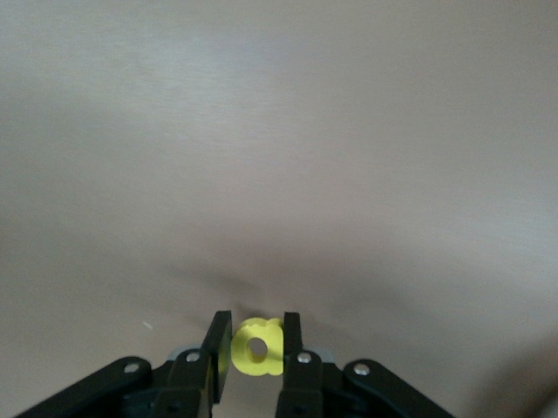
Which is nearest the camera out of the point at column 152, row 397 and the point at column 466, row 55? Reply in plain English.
The point at column 152, row 397 is in front.
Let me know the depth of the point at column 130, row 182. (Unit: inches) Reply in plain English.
Around 7.2 inches.
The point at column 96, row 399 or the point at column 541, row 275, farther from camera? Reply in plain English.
The more distant is the point at column 541, row 275.
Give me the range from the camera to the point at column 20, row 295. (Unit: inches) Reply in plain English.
Looks like 7.4 inches.
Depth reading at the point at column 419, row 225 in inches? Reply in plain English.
It's about 7.2 inches away.
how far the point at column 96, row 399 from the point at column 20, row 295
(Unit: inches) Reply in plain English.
The distance is about 5.2 inches.
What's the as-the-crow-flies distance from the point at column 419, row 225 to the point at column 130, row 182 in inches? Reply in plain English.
Looks like 6.3 inches.
